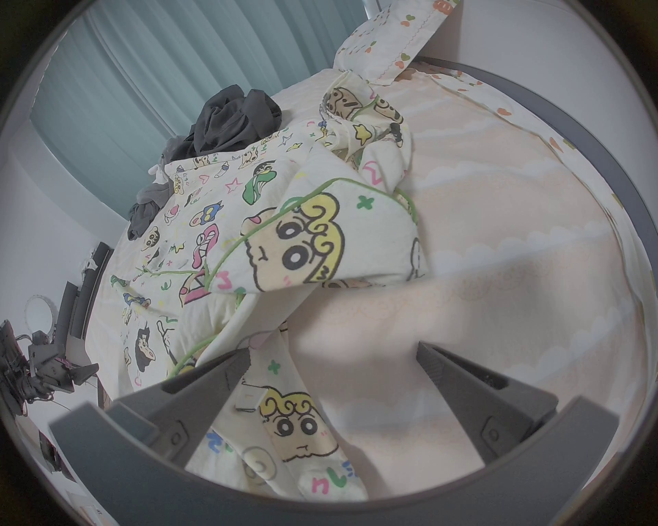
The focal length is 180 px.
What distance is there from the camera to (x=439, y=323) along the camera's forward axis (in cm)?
8.5

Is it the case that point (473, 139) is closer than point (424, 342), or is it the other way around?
point (424, 342)

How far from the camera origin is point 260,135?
10.67 inches

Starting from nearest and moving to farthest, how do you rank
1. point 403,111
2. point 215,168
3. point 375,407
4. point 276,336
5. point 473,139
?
point 375,407, point 276,336, point 473,139, point 403,111, point 215,168

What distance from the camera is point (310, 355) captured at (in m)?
0.10

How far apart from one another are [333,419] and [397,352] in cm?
5.1

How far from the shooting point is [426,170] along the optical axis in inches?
5.26

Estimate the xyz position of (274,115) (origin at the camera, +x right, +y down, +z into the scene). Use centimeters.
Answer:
(-10.7, -28.9, 27.7)

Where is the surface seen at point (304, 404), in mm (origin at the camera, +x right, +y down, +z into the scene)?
(-14, 81, 84)

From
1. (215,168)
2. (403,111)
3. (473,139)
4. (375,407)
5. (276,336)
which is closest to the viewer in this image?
(375,407)

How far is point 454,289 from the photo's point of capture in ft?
0.30

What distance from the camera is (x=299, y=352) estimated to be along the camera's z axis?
0.10 metres

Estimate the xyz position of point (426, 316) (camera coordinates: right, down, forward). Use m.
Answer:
(0.054, 0.030, 0.089)

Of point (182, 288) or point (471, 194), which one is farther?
point (182, 288)

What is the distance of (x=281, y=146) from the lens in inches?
8.88

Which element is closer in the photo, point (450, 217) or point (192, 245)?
point (450, 217)

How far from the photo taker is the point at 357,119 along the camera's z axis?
161mm

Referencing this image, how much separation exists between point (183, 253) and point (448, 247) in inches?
10.02

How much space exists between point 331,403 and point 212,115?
1.395 ft

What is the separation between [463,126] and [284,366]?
0.30 metres

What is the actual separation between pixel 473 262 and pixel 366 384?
0.10m

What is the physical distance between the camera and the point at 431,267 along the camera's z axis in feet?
0.33
